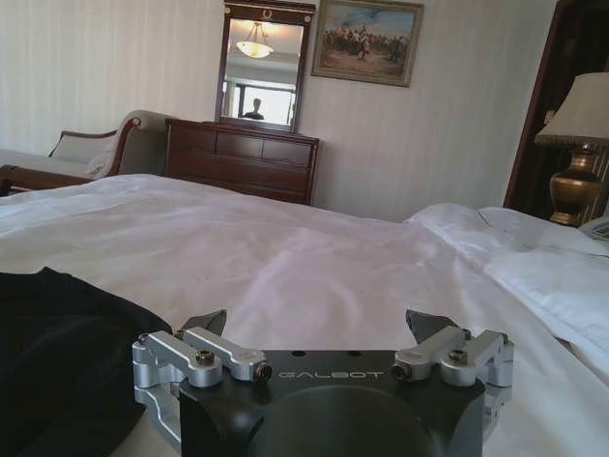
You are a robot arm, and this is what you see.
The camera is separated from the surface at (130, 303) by 15in.
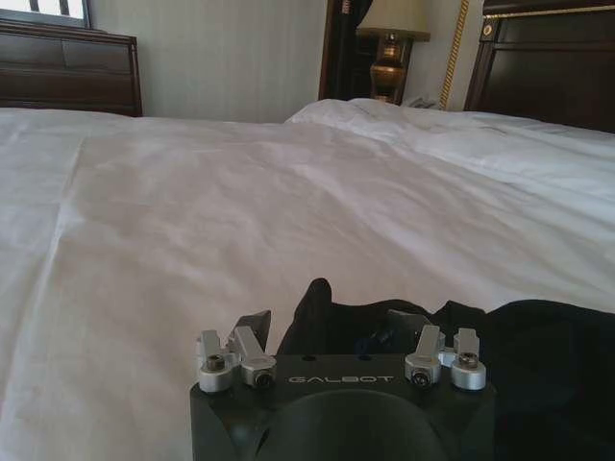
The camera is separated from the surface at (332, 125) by 52in.
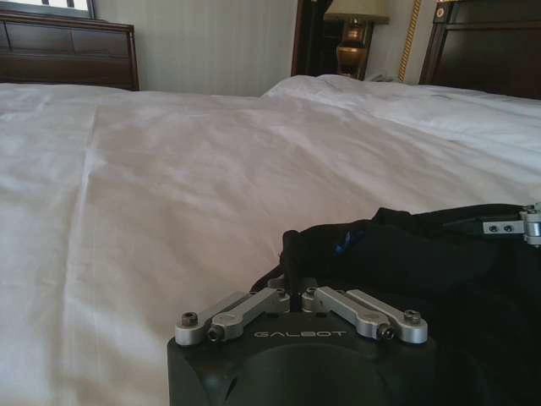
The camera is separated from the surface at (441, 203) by 19in.
